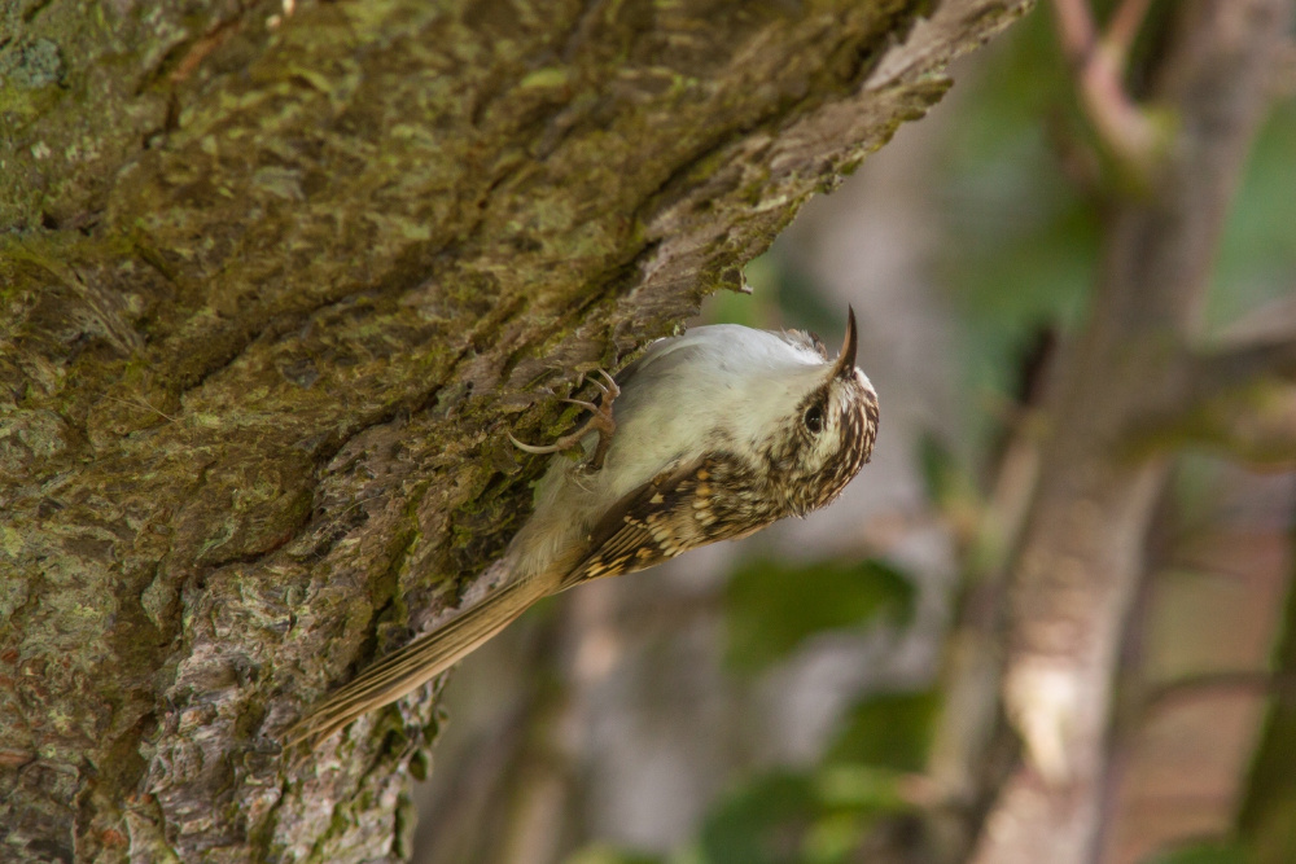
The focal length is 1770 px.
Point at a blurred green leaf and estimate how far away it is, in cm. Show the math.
Position in the image: (806, 604)
Edges: (727, 623), (909, 580)
Size in the image = sqrt((909 - 727)**2 + (623 - 580)**2) = 187 px
Physical size ~ 5.0 cm
Depth = focal length * physical size / size in the image = 1770 * 5.0 / 187 = 47.3 cm
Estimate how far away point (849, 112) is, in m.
0.222
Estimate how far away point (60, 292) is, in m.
0.234
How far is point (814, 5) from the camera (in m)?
0.210
